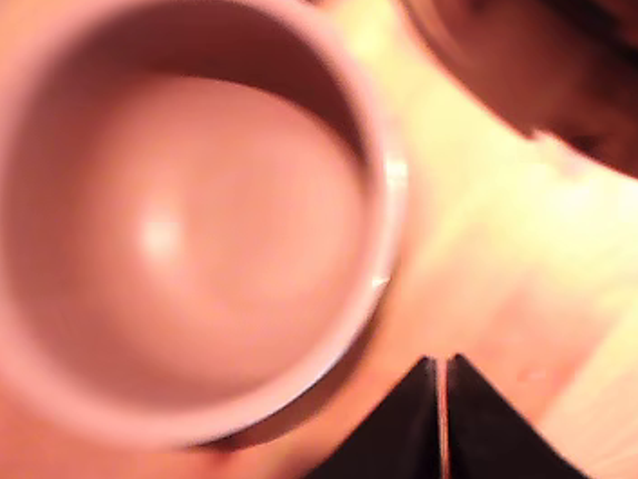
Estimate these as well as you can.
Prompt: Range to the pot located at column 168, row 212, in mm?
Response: It's 423 millimeters away.

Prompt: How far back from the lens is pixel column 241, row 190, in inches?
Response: The depth is 16.4 inches.

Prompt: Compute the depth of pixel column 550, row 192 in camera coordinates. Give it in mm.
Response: Approximately 381 millimeters.

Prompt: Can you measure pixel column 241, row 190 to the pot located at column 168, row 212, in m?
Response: The distance is about 0.038 meters.

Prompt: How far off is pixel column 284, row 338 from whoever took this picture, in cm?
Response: 39.0 centimeters.

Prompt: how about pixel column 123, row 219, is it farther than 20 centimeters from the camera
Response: Yes

